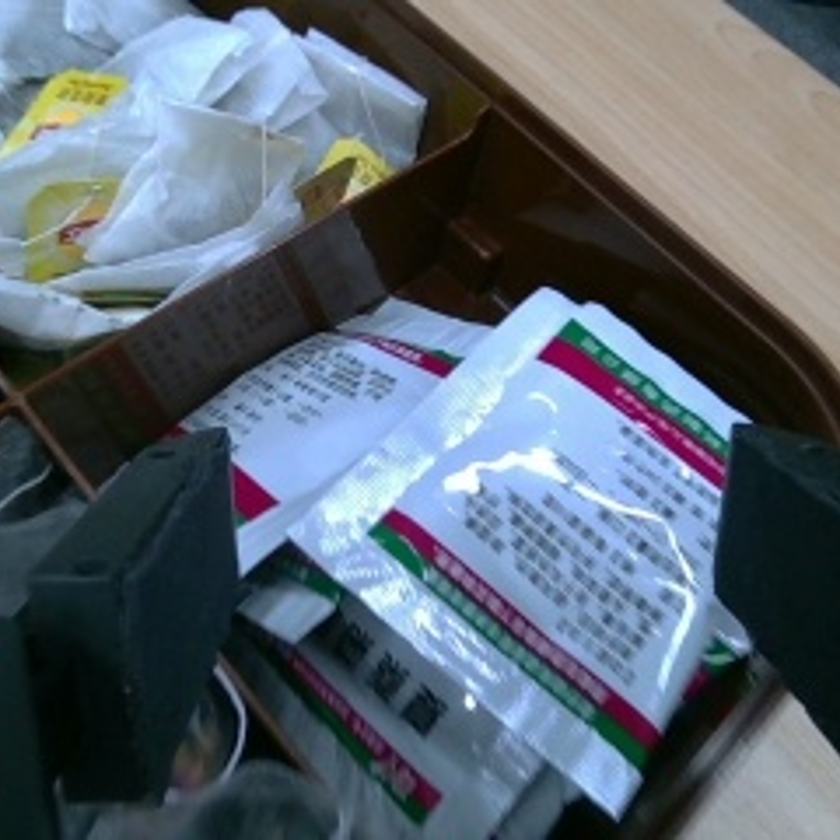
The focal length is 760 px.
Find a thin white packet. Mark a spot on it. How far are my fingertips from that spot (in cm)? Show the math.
Where the fingertips would meet: at (471, 464), depth ~ 11.2 cm
Thin white packet: at (519, 526), depth ~ 13.6 cm
Ahead = object depth - fingertip depth = 13.6 - 11.2 = 2.4 cm
Right of the fingertips ~ 1.0 cm
Down from the fingertips ~ 1.3 cm
Total distance = sqrt(ahead**2 + right**2 + down**2) = sqrt(2.4**2 + 1.0**2 + 1.3**2) = 2.9 cm
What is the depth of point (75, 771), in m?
0.067
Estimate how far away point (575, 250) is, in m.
0.189
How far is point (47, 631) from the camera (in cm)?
6.4
